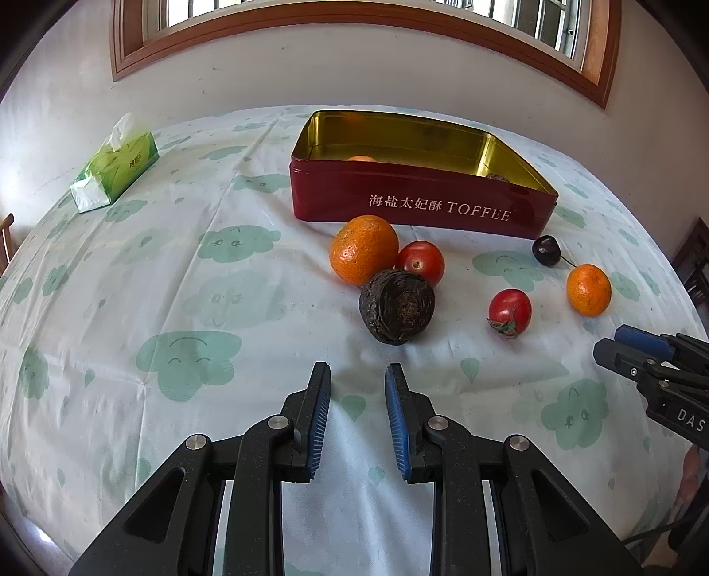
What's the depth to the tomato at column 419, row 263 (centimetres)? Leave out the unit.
14.8
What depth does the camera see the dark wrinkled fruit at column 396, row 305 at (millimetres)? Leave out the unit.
129
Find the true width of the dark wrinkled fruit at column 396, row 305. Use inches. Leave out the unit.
1.6
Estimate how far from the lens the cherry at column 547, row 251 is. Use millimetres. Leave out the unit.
186
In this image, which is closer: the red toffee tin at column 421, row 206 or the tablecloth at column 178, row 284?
tablecloth
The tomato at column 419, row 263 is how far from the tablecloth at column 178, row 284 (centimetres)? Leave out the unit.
15.9
